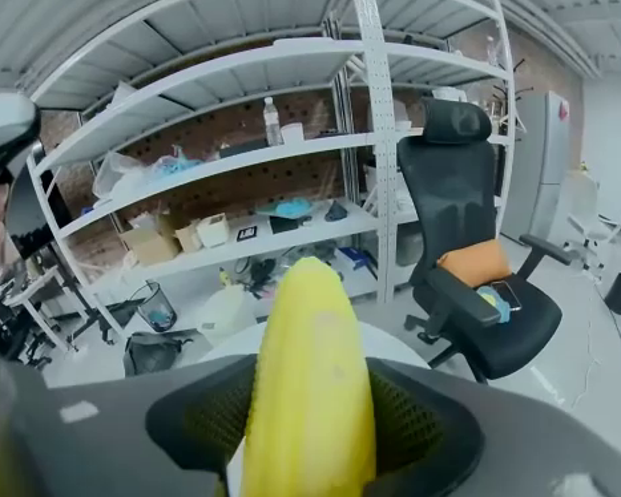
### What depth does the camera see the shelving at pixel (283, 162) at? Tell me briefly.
Somewhere near 138.2cm.

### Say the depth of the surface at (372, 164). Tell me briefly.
Depth: 132.5cm.

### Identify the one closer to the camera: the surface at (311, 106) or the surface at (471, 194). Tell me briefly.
The surface at (471, 194) is closer to the camera.

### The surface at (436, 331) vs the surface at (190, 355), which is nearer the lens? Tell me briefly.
I'd say the surface at (436, 331).

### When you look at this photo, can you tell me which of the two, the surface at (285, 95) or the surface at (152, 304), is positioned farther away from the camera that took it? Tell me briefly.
The surface at (285, 95) sits farther back.

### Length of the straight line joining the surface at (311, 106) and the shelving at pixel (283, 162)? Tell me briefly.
Close to 43.6cm.

